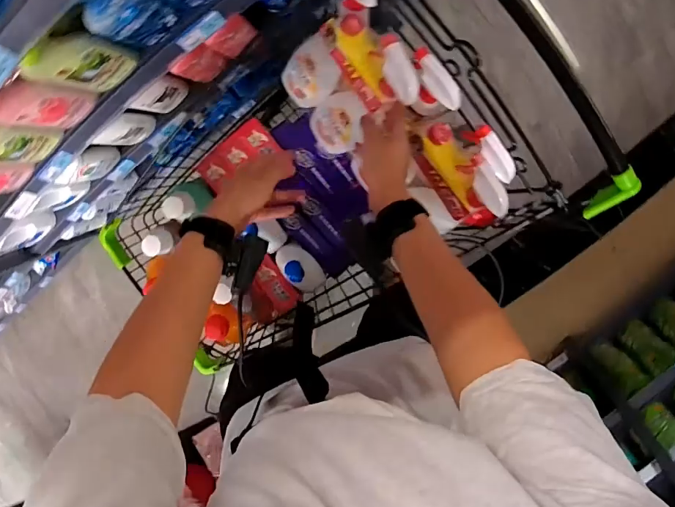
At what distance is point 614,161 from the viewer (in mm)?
491

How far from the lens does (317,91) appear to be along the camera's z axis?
2.340 feet

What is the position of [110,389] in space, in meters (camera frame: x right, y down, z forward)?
(-0.189, 0.117, 0.334)

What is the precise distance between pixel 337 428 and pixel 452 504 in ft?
0.475

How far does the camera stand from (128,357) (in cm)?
35.9

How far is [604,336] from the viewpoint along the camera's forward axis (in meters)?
1.490

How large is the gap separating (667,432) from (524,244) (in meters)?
0.877

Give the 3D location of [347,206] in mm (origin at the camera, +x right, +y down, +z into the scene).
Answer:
(19, -91, 887)

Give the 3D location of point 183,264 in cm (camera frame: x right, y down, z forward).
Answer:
(-15.5, 1.1, 43.8)

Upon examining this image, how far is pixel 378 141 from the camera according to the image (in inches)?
20.75

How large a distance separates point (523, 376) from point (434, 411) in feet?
0.559

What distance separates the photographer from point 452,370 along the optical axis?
0.433 m

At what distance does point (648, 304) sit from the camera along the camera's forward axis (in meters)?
1.481

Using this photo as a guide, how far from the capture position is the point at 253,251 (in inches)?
20.79

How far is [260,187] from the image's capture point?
1.714 ft
